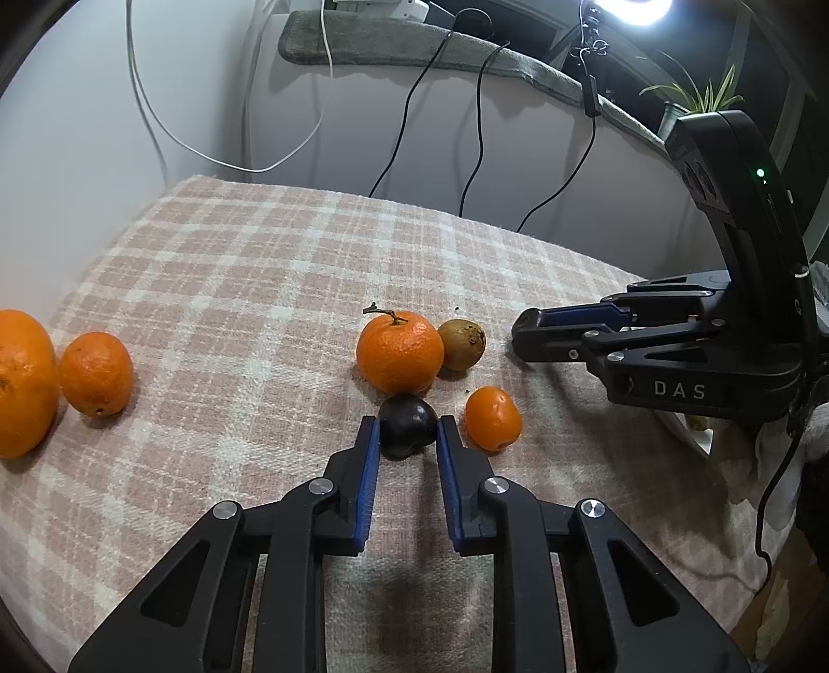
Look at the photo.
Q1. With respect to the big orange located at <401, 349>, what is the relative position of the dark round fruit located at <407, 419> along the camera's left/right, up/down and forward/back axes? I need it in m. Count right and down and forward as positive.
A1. [0.002, 0.026, -0.007]

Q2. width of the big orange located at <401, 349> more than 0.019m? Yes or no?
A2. yes

